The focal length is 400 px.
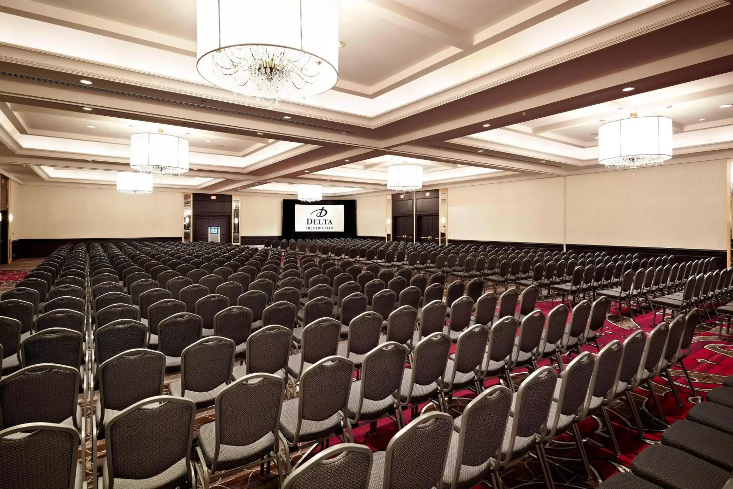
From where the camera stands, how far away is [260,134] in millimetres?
8617

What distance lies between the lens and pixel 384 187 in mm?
21141

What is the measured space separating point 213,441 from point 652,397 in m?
3.78

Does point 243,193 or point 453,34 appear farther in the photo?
point 243,193

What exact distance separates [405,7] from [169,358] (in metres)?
4.74

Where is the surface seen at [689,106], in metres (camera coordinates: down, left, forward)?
(-3.04, -7.15, 8.89)

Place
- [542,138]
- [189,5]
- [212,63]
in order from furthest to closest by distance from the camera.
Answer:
1. [542,138]
2. [189,5]
3. [212,63]

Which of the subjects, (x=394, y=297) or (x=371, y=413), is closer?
(x=371, y=413)

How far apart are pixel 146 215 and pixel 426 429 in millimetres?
23946

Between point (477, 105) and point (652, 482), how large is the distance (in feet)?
20.6

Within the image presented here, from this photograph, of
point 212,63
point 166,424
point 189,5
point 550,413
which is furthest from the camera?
point 189,5

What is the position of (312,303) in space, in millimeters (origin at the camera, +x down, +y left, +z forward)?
(735, 677, 5051)

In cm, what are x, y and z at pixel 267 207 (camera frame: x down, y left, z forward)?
(-237, 637, 2586)

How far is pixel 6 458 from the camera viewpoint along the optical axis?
1608 mm

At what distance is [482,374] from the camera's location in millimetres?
3727

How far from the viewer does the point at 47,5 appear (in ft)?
16.4

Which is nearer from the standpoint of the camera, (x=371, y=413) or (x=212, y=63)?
(x=371, y=413)

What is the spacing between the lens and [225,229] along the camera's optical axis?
24.2 meters

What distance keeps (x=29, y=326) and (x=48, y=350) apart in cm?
195

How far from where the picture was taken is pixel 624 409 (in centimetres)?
395

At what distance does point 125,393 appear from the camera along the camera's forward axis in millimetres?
2793

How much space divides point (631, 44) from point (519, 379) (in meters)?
4.10

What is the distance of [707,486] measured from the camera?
200 cm
